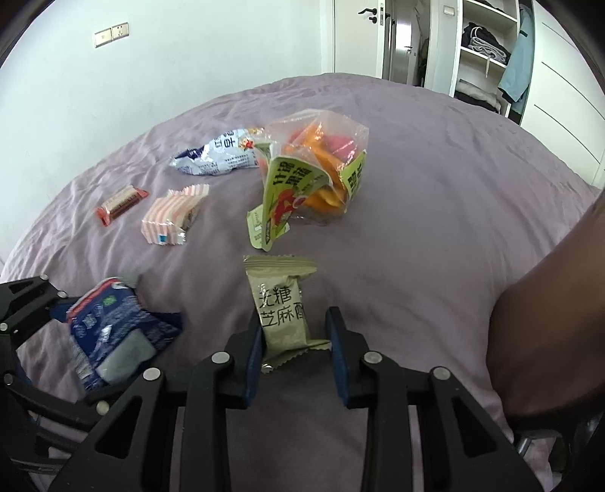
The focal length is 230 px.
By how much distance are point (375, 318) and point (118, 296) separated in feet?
0.493

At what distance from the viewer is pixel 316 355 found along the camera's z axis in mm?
111

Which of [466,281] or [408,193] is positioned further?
[408,193]

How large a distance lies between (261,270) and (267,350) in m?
0.038

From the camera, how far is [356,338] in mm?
90

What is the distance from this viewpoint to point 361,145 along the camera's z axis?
155 mm

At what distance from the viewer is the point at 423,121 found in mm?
331

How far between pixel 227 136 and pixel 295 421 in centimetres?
25.0

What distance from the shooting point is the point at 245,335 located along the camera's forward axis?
9.3cm

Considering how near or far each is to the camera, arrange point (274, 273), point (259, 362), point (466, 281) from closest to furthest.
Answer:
point (259, 362) → point (274, 273) → point (466, 281)

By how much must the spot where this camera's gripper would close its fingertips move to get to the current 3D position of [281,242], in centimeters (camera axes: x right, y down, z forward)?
(-1.0, -4.5, 2.8)

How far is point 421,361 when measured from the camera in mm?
105

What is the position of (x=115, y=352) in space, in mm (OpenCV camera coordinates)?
(-93, 51, 86)

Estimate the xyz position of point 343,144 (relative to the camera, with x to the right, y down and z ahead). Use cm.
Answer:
(3.5, -8.0, 15.5)

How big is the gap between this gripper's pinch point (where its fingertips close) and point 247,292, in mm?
33

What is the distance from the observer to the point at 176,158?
0.215 metres

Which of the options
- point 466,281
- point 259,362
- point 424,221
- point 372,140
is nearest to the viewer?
point 259,362

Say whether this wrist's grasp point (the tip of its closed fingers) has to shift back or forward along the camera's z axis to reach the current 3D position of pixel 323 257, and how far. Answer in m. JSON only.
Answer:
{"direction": "forward", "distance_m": 0.020}

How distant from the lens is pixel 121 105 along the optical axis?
672mm

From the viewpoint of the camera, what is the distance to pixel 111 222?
0.603 ft

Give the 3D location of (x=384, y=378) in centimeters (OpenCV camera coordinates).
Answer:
(2.9, 4.1, 6.5)

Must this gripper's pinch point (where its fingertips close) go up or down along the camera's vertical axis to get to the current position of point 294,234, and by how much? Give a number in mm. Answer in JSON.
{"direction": "up", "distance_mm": 50}

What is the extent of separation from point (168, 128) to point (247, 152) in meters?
0.284

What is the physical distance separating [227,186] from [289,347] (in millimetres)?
164

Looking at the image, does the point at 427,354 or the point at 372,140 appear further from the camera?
the point at 372,140

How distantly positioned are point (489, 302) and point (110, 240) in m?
0.320

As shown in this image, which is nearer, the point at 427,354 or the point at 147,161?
the point at 427,354
